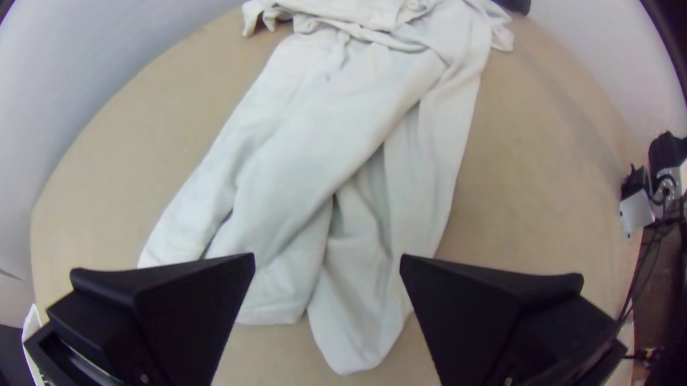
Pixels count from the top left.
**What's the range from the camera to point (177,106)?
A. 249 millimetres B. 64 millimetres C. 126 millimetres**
A. 249 millimetres

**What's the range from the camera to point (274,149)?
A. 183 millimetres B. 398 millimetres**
A. 183 millimetres

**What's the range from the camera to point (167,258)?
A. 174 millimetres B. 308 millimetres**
A. 174 millimetres

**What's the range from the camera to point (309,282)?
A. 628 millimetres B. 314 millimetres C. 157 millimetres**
C. 157 millimetres

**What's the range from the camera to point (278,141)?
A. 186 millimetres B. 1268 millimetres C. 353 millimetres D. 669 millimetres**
A. 186 millimetres

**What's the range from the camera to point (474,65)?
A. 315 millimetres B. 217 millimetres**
B. 217 millimetres

